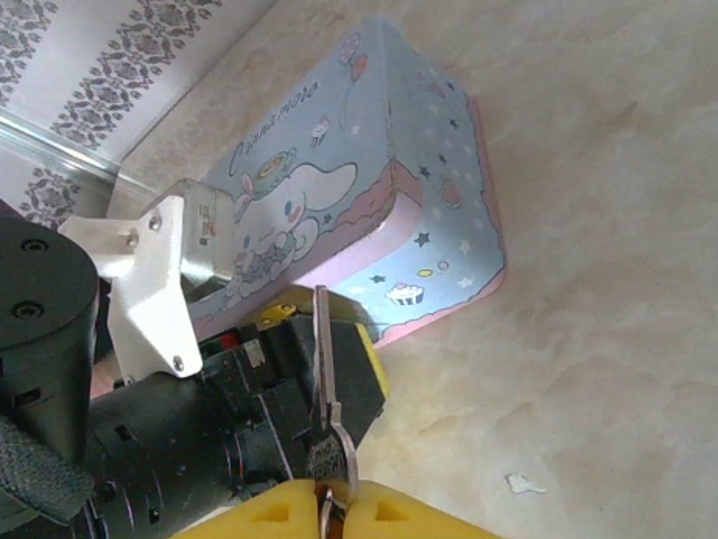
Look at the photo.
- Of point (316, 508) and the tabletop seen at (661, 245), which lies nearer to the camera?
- Point (316, 508)
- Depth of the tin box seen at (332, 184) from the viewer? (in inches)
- 10.3 inches
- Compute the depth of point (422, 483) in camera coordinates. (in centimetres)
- 26.4 centimetres
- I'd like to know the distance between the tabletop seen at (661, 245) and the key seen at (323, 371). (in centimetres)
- 17.3 centimetres
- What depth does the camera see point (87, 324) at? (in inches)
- 5.3 inches
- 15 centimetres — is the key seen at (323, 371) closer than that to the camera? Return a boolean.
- True
